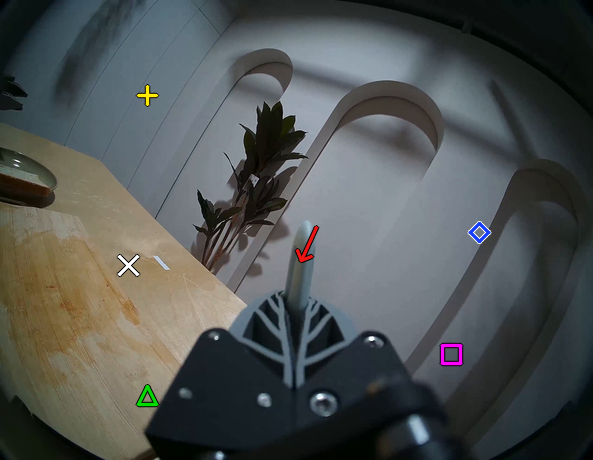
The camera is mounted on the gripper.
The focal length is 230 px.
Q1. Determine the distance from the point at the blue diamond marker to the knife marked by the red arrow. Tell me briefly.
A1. Around 1572 millimeters.

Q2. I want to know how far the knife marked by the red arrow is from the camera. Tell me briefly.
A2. 98 millimeters or so.

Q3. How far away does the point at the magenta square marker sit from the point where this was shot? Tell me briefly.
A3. The point at the magenta square marker sits about 1308 millimeters away.

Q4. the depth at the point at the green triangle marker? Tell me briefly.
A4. 150 millimeters, roughly.

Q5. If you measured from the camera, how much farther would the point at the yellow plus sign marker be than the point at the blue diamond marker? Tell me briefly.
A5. The point at the yellow plus sign marker is 757 millimeters farther back.

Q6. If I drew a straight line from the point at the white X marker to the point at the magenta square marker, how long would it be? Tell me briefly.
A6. Estimated: 1805 millimeters.

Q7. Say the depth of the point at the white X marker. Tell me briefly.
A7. The point at the white X marker sits about 321 millimeters away.

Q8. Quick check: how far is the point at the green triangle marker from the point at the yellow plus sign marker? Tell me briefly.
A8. Close to 2680 millimeters.

